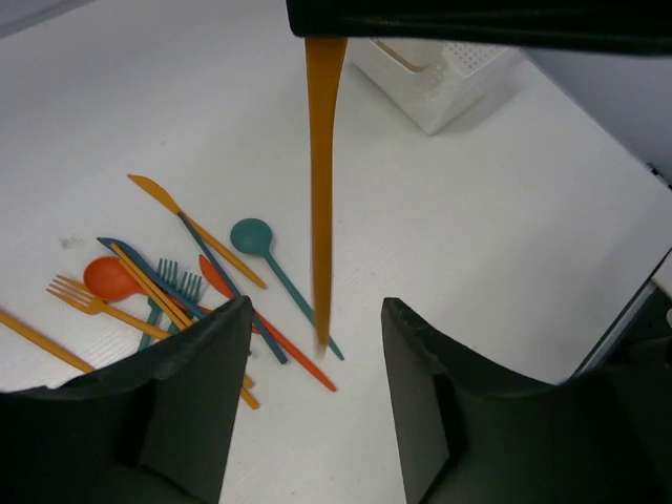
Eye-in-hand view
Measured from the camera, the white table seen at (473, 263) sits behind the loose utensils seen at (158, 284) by 72 mm.
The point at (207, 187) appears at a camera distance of 437 mm.
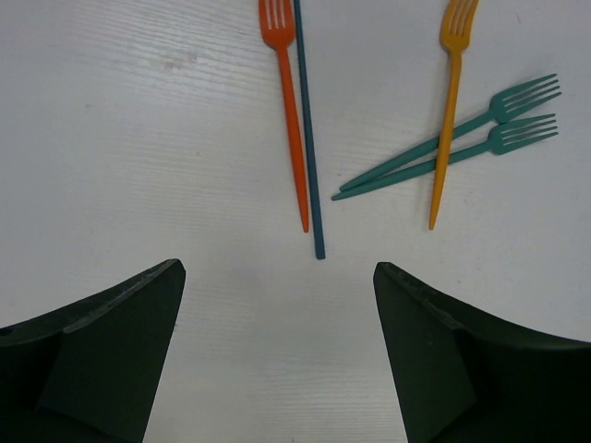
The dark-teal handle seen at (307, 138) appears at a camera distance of 257 mm.
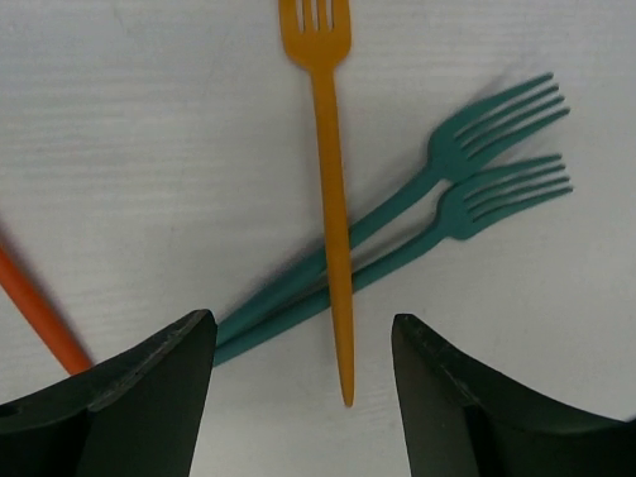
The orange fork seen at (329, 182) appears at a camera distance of 177 mm.
